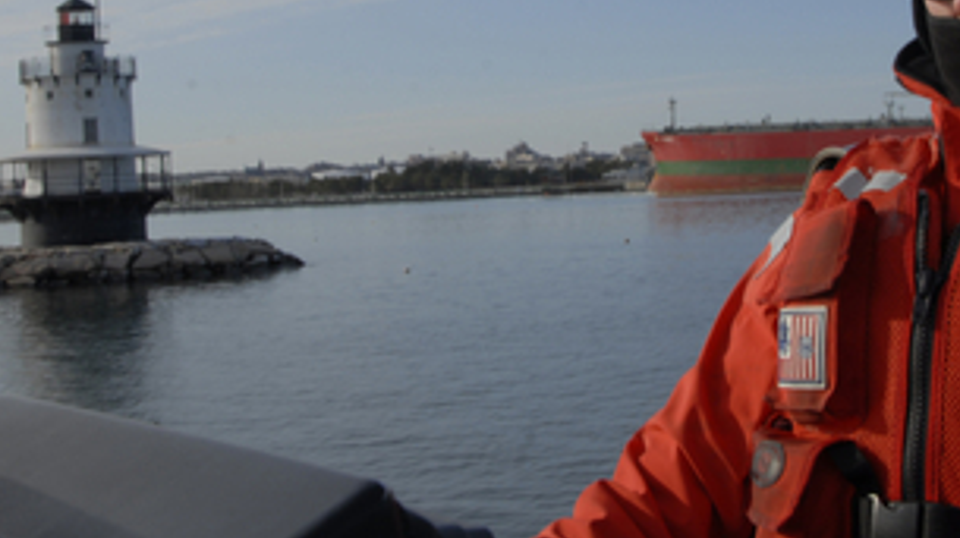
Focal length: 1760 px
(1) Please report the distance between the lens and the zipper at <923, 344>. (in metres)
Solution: 1.262
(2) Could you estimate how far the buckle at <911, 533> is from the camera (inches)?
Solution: 48.2
